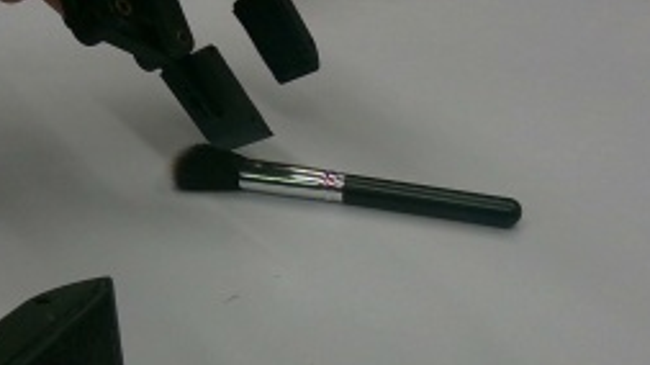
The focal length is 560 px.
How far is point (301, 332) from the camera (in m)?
0.20
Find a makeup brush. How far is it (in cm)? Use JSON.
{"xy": [214, 168], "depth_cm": 24.3}
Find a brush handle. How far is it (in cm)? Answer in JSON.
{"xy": [373, 194], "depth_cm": 23.5}
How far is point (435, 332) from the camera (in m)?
0.20
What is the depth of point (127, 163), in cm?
26.2
